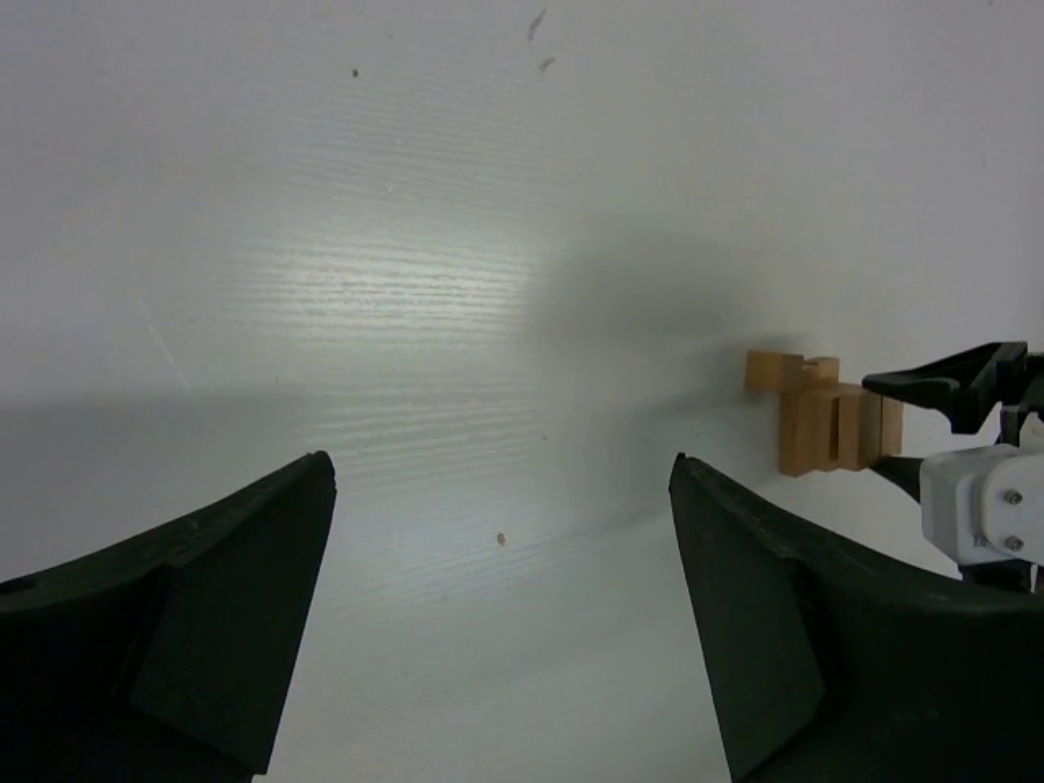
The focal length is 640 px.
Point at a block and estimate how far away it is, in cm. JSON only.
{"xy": [774, 371], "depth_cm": 39.3}
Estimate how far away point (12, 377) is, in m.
0.204
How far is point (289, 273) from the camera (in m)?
0.247
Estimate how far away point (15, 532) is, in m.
0.210
